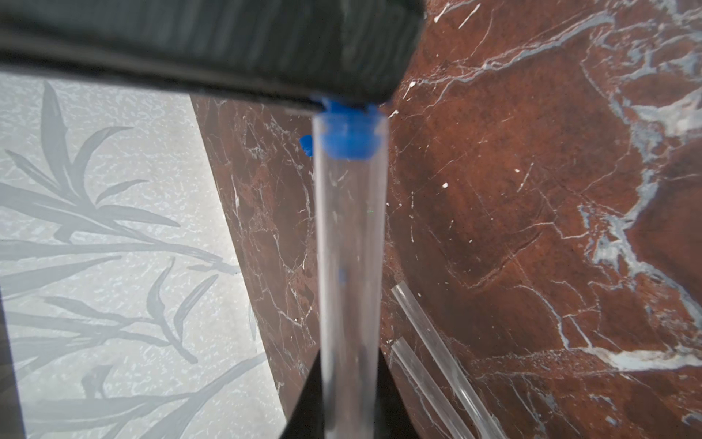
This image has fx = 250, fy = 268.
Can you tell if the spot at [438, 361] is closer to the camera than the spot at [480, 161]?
no

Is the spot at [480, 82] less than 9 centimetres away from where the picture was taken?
no

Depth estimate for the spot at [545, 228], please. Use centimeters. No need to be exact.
15

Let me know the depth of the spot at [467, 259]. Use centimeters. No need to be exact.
19

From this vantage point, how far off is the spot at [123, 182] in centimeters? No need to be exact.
53

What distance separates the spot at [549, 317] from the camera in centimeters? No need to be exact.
16

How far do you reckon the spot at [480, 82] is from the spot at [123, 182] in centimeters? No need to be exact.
69

